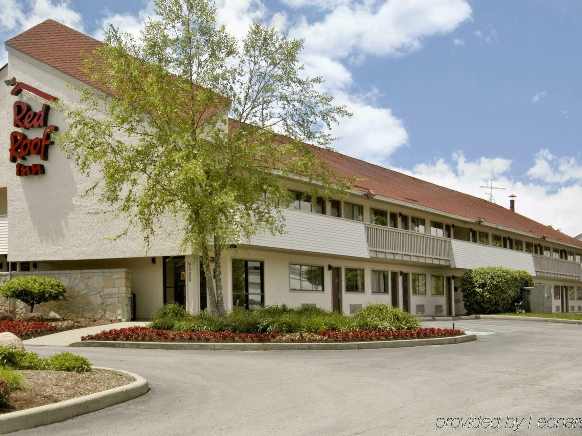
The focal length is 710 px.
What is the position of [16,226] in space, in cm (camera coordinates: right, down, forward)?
(-1046, 34, 2691)

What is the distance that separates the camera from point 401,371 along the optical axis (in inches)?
486

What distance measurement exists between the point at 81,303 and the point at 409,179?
24.5m

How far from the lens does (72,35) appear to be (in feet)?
95.9

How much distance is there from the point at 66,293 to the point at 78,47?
10.2m

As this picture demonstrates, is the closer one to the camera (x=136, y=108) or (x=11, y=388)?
(x=11, y=388)

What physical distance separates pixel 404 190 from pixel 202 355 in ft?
77.4

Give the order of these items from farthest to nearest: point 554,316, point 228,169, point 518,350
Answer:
point 554,316, point 228,169, point 518,350

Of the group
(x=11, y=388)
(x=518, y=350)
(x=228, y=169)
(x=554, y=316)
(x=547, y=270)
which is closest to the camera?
(x=11, y=388)

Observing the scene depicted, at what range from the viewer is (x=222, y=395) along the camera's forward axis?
9846 millimetres

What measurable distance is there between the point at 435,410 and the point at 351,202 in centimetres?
2238

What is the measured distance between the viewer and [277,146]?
19.9m

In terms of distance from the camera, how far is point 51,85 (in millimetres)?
26398

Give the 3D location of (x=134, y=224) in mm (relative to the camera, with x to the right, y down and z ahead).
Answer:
(-5173, 217, 23392)

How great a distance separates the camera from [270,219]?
836 inches

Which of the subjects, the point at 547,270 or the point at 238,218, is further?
the point at 547,270

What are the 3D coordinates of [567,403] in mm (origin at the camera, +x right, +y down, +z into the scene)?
(3326, 2240, 8607)

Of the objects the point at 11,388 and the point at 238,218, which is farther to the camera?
the point at 238,218

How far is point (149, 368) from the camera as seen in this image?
42.7 feet

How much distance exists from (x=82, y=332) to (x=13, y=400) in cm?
1303

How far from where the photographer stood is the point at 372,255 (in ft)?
97.9

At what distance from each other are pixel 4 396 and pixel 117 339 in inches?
408

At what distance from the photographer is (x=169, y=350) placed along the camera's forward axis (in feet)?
55.7
